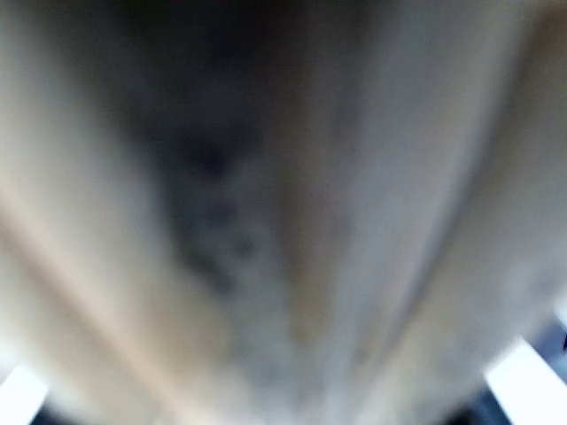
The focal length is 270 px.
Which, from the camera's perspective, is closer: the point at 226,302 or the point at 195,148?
the point at 195,148

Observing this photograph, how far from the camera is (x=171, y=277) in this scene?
0.299ft

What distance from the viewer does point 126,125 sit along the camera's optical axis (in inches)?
2.66

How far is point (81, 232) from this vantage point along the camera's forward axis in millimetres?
79

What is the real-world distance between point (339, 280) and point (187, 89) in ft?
0.251

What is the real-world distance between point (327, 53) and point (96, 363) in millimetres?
110

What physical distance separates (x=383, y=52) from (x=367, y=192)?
38 millimetres

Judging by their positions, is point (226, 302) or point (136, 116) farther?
point (226, 302)

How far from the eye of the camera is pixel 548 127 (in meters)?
0.079

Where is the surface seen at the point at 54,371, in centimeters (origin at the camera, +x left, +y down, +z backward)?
(6.7, 4.2, -7.8)

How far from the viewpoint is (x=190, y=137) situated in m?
0.071

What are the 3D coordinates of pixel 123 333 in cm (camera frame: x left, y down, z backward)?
(5.3, 3.5, -8.9)

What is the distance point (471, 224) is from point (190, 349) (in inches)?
4.24

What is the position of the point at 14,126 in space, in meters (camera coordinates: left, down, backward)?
(0.064, -0.024, -0.063)

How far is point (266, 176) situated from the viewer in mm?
81

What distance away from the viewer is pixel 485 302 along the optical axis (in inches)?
3.82

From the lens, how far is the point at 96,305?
8.6 cm

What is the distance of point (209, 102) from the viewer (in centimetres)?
6.6

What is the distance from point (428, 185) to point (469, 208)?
18mm
